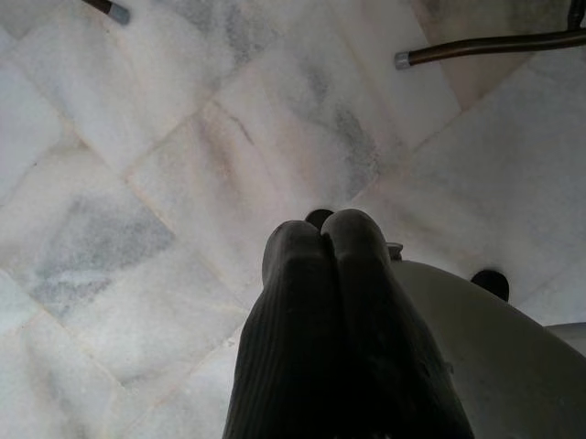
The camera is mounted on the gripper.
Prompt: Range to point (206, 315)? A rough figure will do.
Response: 645 millimetres

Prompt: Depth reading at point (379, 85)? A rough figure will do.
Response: 623 millimetres

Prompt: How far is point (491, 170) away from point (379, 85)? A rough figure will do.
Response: 238 millimetres

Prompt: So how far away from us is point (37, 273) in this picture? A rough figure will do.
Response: 643 millimetres

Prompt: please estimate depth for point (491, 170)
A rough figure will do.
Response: 629 millimetres

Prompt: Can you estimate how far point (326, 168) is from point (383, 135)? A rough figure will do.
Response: 110 millimetres

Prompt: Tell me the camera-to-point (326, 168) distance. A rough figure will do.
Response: 630 millimetres

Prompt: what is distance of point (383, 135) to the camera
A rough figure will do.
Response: 627 millimetres

